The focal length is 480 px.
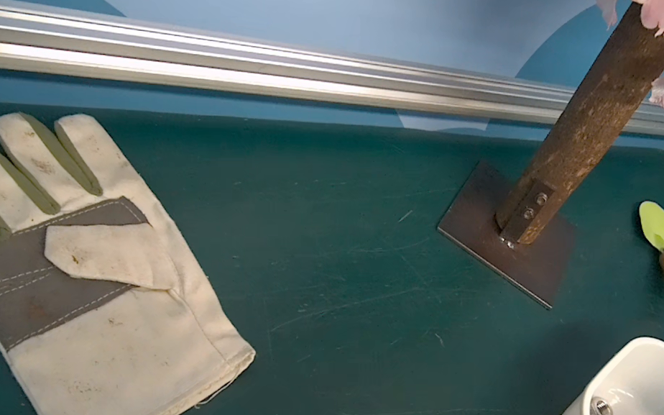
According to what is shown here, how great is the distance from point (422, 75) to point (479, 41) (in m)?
0.084

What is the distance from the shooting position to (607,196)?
58.4cm

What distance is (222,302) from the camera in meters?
0.363

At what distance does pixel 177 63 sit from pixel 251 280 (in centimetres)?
16.6

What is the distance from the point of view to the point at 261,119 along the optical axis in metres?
0.494

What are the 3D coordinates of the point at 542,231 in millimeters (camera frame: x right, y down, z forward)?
(233, 26, 505)

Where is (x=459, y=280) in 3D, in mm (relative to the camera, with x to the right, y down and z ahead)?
(120, 65, 433)

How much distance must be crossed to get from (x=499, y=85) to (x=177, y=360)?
0.392m

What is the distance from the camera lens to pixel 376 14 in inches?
18.45

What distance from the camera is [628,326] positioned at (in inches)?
17.85

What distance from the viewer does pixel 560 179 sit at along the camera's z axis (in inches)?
16.67

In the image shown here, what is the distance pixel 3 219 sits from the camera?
1.183 ft

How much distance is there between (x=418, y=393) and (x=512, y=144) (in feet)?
1.153

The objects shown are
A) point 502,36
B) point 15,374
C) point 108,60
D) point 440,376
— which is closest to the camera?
point 15,374

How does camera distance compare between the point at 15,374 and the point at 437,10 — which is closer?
the point at 15,374

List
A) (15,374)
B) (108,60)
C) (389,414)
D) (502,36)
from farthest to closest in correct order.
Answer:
(502,36), (108,60), (389,414), (15,374)

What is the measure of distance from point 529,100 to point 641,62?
176 mm

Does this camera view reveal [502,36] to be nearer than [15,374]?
No

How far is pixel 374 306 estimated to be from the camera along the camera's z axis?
392 mm

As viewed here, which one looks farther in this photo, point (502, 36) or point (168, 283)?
point (502, 36)

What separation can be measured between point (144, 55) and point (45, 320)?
191 mm

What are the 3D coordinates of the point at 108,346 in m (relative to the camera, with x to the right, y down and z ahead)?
(-0.141, 0.086, 0.323)

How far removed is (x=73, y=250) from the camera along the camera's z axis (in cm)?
35.4
